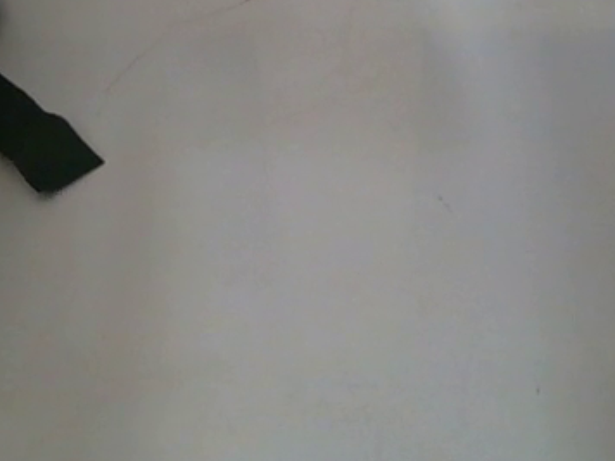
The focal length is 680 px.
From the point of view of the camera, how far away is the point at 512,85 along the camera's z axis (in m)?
0.253

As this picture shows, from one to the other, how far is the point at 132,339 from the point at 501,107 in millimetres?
151

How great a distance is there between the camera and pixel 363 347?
0.606 feet

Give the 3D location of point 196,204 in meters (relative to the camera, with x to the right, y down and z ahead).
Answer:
(-0.037, -0.008, 0.223)

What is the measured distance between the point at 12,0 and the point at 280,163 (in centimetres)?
17.4

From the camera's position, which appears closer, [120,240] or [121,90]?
[120,240]

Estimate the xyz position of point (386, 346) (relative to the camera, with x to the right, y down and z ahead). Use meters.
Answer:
(0.021, 0.031, 0.185)

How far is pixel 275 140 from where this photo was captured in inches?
9.49

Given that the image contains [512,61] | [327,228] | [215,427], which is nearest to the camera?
[215,427]

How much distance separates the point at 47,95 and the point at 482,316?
18.6cm

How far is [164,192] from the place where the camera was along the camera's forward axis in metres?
0.228

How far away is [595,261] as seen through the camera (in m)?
0.199

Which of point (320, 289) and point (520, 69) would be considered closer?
point (320, 289)

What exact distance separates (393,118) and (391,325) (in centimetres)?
8.8

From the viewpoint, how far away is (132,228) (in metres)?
0.218

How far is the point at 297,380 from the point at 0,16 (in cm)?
23.2

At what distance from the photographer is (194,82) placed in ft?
0.874

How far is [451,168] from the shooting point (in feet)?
0.746

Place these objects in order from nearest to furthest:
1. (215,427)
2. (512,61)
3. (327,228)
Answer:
(215,427)
(327,228)
(512,61)

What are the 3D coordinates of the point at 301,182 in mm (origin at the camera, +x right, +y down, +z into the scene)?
(-2, -16, 227)

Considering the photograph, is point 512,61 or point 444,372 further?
point 512,61

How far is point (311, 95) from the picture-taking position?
257mm

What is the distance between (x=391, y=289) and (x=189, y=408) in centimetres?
6.6
